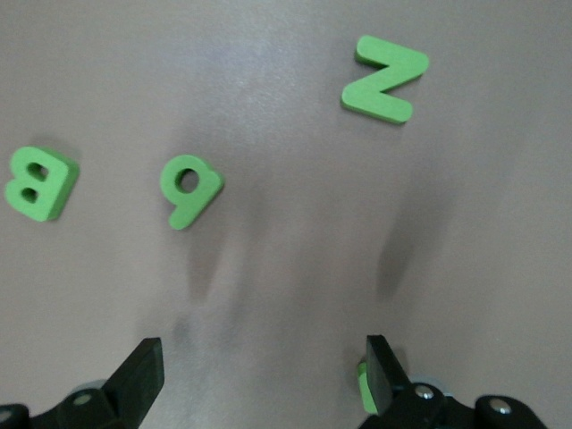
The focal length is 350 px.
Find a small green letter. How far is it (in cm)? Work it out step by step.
Position in the image: (40, 187)
Opposite edges: (23, 214), (52, 150)
Size in the image = sqrt((52 - 23)**2 + (214 - 150)**2) = 70 px
Real size ~ 3.2 cm
Depth = focal length * real size / size in the image = 350 * 3.2 / 70 = 16.0 cm
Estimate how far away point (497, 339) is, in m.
0.175
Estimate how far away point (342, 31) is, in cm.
14.9
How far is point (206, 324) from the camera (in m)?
0.174
